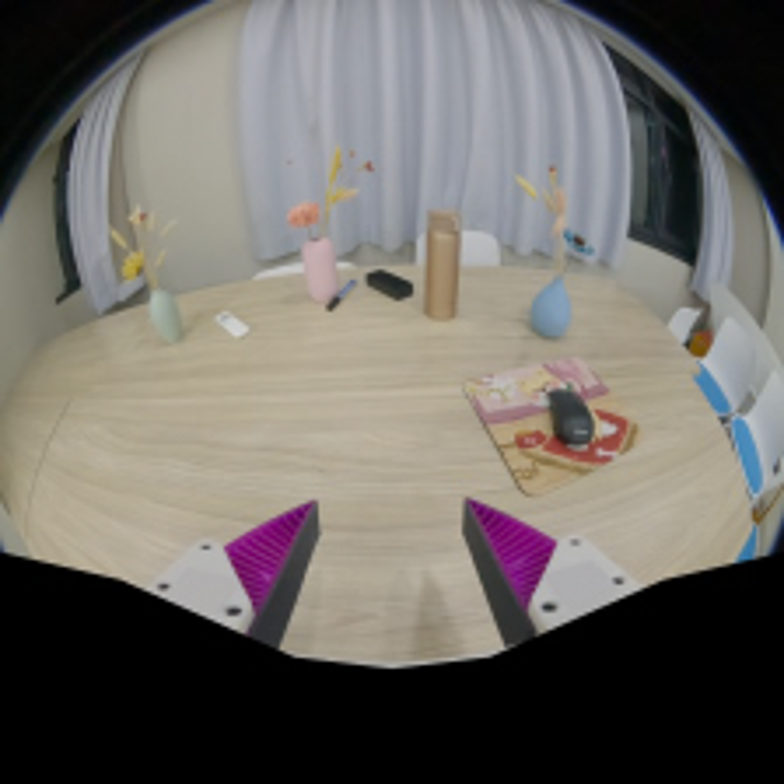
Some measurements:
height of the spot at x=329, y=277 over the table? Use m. About 0.062 meters.
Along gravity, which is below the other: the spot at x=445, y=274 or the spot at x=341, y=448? The spot at x=341, y=448.
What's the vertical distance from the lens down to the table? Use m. About 0.313 meters.
